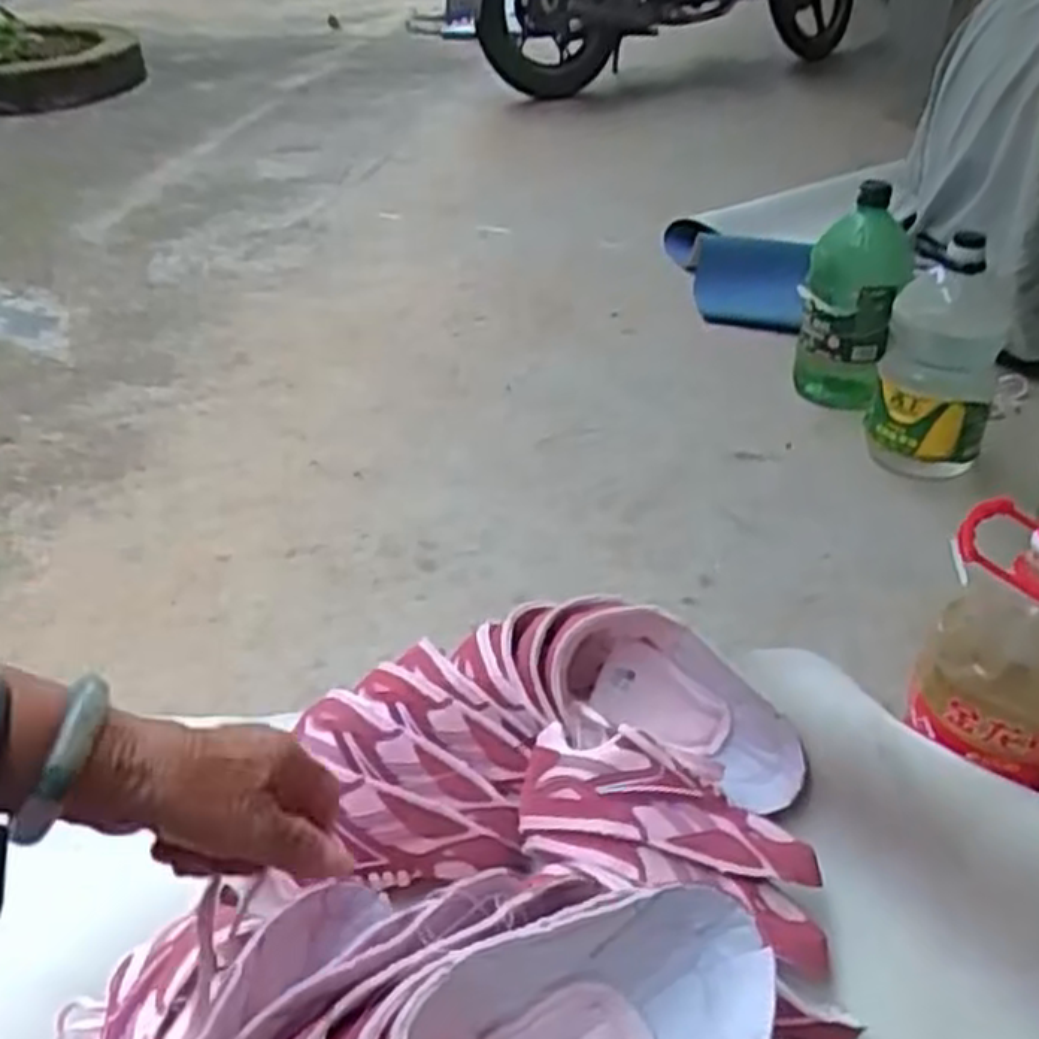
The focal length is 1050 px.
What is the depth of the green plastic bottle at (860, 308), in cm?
170.7
